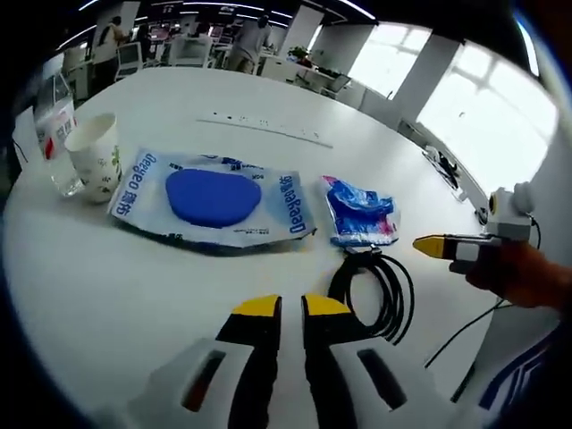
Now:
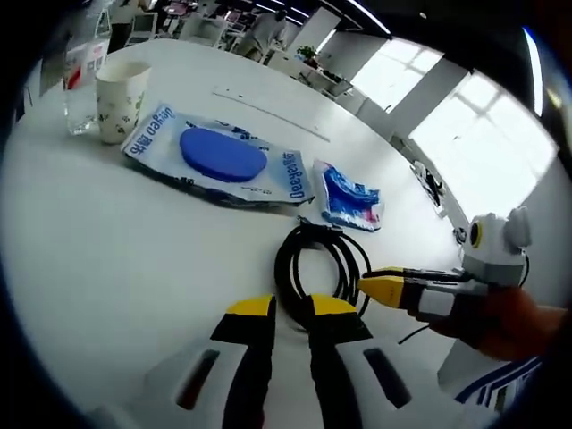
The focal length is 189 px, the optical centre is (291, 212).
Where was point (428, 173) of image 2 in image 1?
[442, 156]
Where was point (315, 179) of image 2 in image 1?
[319, 200]
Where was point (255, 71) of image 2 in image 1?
[245, 84]
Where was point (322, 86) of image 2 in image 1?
[320, 84]
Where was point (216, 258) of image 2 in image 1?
[217, 314]
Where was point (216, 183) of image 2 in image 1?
[207, 233]
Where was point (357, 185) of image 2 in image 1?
[368, 193]
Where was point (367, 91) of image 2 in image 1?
[366, 81]
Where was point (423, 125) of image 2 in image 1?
[428, 106]
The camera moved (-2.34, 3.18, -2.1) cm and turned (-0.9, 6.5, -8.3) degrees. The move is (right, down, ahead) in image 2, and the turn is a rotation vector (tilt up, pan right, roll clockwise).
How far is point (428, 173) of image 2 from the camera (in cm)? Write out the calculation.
In image 1: (442, 156)
Lens distortion: too large to triangulate
Estimated depth ~ 127.7 cm
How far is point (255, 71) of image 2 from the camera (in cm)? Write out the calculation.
In image 1: (245, 84)
Lens distortion: too large to triangulate
Estimated depth ~ 53.6 cm
